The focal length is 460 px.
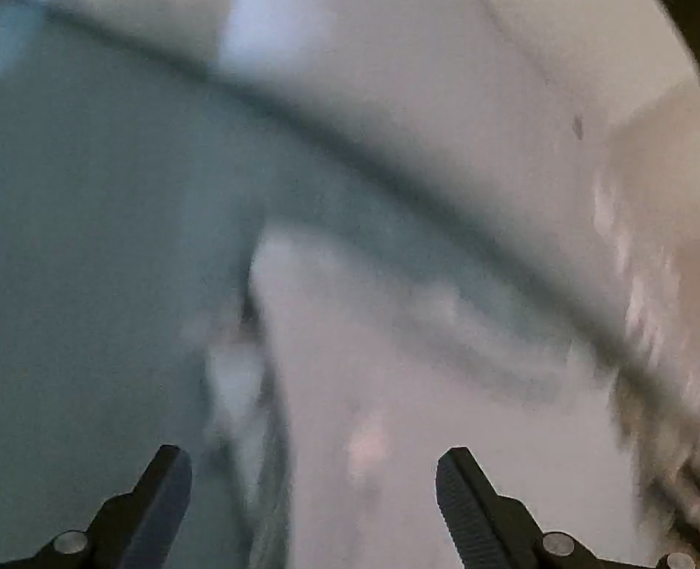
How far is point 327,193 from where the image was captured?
0.229 meters

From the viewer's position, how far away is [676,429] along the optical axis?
51.3 centimetres

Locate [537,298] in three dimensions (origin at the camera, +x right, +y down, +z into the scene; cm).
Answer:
(14.6, 0.9, 33.3)

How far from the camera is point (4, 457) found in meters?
0.089

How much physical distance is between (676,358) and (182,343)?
632 millimetres

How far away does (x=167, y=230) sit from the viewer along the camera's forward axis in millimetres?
160

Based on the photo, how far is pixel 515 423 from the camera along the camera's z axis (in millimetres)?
244

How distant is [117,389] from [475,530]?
0.352 ft

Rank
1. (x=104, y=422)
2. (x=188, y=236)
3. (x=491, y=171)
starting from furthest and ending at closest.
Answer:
(x=491, y=171)
(x=188, y=236)
(x=104, y=422)

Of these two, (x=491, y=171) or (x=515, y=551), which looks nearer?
(x=515, y=551)

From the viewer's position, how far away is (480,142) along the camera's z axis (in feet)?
1.050

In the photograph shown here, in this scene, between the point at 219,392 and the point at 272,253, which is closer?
the point at 219,392

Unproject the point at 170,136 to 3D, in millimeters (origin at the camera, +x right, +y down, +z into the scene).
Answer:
(-77, -67, 180)

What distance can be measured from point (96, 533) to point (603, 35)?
1.857m

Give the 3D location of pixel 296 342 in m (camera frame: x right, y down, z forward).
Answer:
(-0.021, 0.023, 0.175)

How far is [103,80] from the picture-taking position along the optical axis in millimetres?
170

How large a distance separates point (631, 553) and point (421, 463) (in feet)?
0.903

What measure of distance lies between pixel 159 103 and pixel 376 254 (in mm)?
130

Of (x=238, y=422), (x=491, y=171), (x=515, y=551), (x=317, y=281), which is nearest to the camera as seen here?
(x=515, y=551)

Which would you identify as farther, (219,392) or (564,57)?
(564,57)

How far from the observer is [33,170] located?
0.132 metres

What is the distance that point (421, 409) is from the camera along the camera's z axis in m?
0.202

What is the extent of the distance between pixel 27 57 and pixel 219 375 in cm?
16.9
